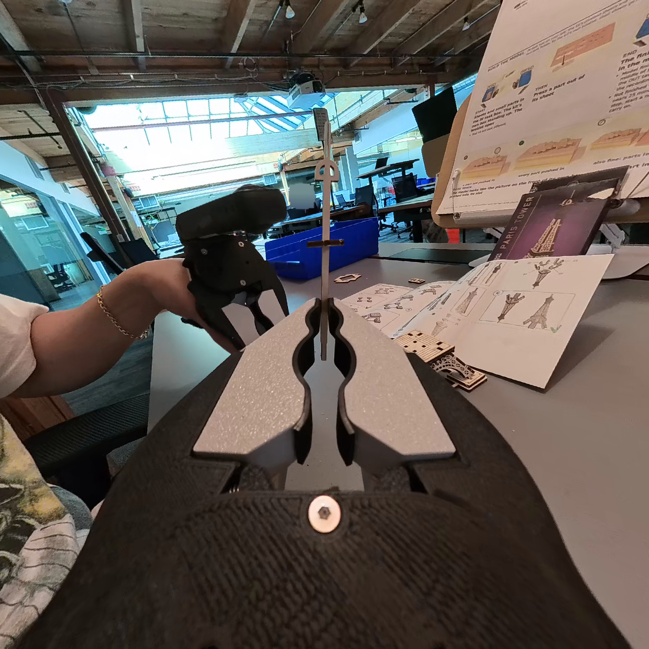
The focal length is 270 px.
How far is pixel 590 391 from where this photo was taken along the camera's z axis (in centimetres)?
20.8

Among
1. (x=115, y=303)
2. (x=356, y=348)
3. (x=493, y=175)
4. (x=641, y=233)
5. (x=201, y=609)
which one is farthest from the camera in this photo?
(x=641, y=233)

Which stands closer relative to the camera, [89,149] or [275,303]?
[275,303]

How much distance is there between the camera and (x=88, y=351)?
312 mm

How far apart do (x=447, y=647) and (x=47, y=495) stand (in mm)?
299

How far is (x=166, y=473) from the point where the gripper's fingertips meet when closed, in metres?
0.110

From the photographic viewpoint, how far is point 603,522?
0.444 feet

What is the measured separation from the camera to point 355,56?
4748 mm

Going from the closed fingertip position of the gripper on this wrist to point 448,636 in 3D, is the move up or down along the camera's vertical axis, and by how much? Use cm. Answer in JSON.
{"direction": "down", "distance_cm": 5.7}

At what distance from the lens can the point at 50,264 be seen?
456.2 centimetres

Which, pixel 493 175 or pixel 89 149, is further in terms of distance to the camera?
pixel 89 149

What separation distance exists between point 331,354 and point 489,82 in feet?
1.695

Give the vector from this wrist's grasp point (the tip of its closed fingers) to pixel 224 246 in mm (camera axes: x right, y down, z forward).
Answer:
(-95, -60, 107)

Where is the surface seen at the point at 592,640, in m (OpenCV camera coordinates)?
(0.038, 0.045, 0.039)

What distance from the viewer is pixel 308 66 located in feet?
16.179

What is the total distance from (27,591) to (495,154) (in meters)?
0.670

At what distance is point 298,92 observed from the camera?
457.3cm

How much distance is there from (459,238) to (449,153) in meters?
3.267

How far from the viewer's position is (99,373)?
343 mm

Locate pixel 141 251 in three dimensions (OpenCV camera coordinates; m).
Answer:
(-2.047, -0.813, 3.039)

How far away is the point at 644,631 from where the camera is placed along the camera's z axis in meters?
0.103

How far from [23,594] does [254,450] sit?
22.7 centimetres

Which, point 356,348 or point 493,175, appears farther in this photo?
point 493,175

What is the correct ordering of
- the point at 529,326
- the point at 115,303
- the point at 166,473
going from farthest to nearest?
the point at 115,303, the point at 529,326, the point at 166,473

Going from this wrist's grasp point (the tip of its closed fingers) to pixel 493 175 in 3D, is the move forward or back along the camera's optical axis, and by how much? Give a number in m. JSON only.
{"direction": "forward", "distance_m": 0.274}

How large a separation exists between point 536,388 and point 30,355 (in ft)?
1.629

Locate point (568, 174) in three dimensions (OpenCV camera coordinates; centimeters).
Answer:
(31.3, -19.2, 34.9)
